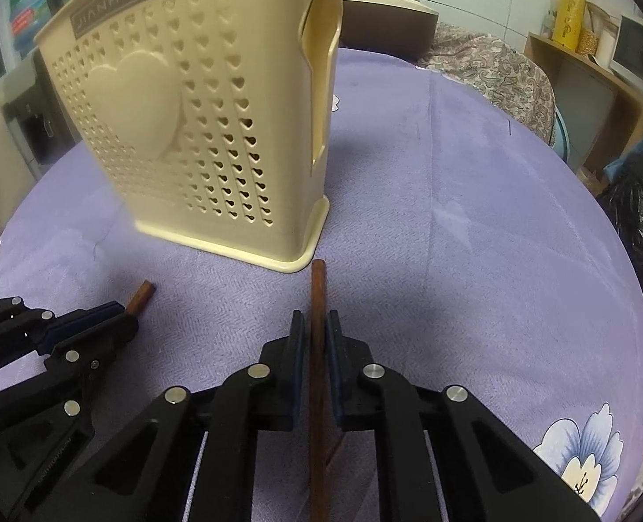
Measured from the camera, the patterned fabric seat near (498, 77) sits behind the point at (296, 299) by 252mm.
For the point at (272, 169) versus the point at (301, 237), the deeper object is the point at (301, 237).
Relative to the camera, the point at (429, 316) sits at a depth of 132mm.
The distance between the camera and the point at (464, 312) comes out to 133mm.
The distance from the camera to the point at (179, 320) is 128mm.
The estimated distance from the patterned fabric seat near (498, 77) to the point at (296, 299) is 628mm.
